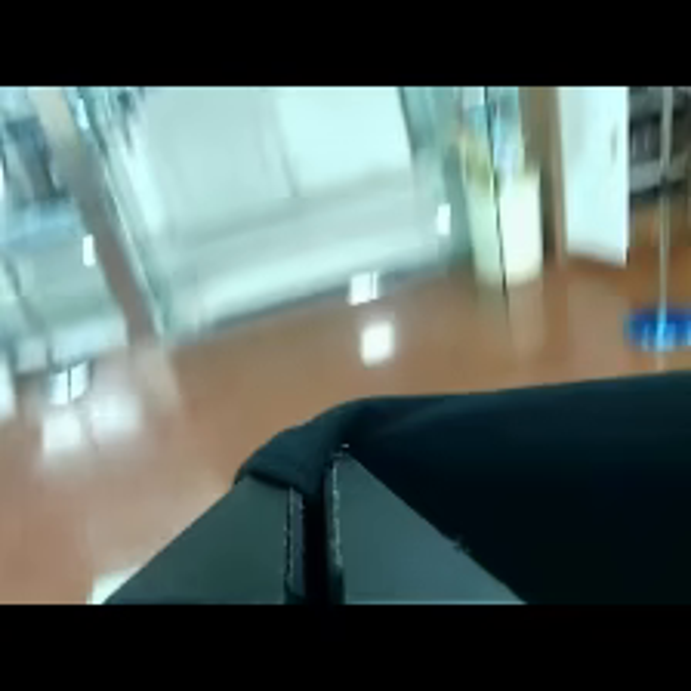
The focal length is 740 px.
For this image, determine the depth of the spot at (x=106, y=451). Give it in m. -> 1.234
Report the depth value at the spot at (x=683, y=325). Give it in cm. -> 118.1
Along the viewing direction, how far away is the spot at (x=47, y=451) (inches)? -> 50.2
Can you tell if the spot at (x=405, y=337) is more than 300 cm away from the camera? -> No.
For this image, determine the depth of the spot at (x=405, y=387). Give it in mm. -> 1208
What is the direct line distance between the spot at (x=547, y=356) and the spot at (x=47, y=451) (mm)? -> 854
